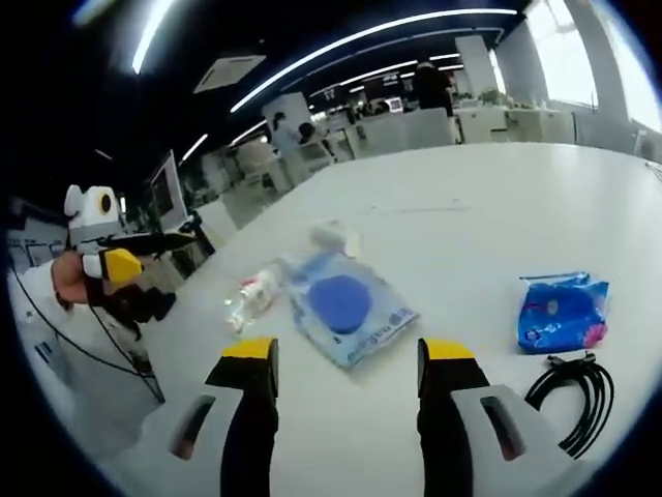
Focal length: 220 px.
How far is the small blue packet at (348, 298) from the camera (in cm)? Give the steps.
Actual size: about 12.5 cm
Edge pixels: (309, 338), (374, 273)
Apparent size = sqrt((374 - 309)^2 + (338 - 273)^2) = 92 px
Depth = focal length * actual size / apparent size = 220 * 12.5 / 92 = 29.9 cm
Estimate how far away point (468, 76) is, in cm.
340.9
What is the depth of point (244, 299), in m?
0.305
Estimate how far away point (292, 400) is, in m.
0.192
